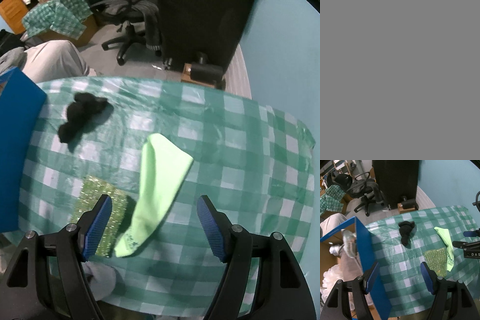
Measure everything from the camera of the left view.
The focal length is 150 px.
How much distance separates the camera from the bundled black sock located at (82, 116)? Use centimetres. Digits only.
20.6
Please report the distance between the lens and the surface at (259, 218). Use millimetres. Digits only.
191
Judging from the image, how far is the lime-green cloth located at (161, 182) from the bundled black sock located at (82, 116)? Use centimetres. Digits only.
15.7
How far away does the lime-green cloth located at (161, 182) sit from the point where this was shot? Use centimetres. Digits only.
20.4
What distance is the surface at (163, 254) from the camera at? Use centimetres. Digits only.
19.0
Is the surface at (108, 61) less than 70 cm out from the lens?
Nope.
